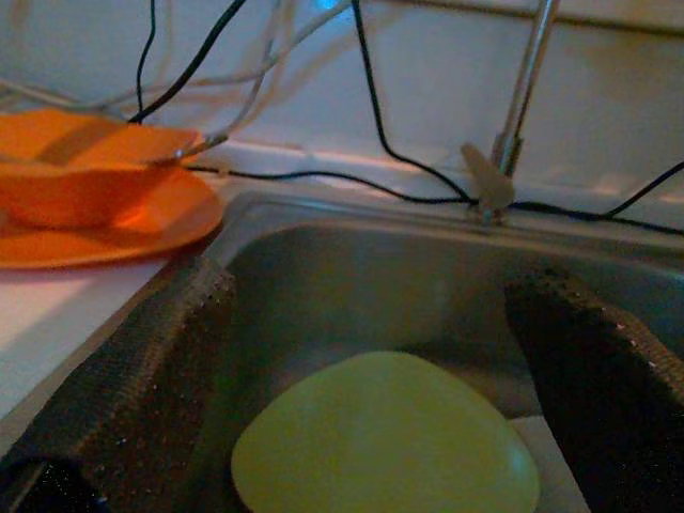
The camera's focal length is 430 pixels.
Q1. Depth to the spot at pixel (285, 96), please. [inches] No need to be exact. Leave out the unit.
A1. 18

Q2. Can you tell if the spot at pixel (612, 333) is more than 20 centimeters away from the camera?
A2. no

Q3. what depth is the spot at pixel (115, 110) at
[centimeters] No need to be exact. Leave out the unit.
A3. 47

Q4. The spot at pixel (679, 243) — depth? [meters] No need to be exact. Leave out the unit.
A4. 0.47

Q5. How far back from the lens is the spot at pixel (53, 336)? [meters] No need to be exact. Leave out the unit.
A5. 0.22

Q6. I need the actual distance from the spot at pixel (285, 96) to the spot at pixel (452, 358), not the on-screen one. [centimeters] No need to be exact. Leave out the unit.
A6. 34

